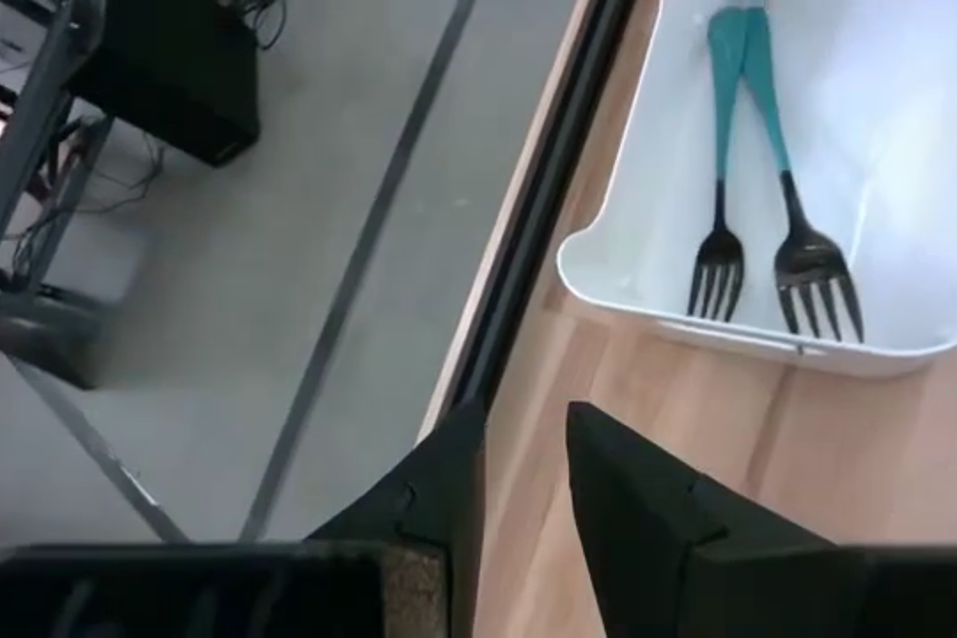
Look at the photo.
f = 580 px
Relative to the gripper, the white bin at (904,73) is on the right.
In gripper coordinates, the vertical delta from the gripper's pointing axis to the white bin at (904,73) is 7.4 centimetres up.
